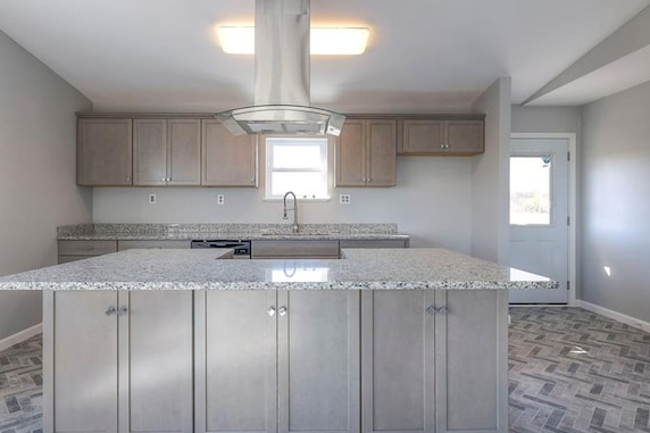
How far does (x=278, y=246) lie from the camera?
4016mm

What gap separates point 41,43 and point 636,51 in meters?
4.98

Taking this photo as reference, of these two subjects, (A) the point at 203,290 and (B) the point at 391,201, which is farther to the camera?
(B) the point at 391,201

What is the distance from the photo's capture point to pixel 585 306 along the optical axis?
4666 millimetres

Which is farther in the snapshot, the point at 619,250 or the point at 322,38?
the point at 619,250

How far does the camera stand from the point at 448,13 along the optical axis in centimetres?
304

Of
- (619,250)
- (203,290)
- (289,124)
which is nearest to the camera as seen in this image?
(203,290)

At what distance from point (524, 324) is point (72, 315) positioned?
403 cm

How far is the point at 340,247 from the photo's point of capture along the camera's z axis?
407cm

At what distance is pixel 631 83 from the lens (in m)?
3.86

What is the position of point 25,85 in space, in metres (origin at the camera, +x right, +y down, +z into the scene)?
(-2.75, -1.20, 3.46)

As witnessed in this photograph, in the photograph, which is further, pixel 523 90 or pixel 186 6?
pixel 523 90

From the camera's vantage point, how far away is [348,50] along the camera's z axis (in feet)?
11.1

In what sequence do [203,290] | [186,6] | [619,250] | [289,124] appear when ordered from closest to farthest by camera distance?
1. [203,290]
2. [289,124]
3. [186,6]
4. [619,250]

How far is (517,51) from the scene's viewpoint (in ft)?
11.6

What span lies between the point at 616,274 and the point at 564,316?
2.25 ft

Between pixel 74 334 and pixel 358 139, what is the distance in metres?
3.34

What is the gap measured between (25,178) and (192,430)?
3019 millimetres

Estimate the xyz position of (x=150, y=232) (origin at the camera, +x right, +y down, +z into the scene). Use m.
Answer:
(-2.07, 0.19, 4.54)

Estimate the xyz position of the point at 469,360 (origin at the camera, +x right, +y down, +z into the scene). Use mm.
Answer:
(665, 664, 1809)

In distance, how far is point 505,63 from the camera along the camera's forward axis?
3.72 meters

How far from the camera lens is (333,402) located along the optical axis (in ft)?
5.86

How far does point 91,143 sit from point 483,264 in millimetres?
4154
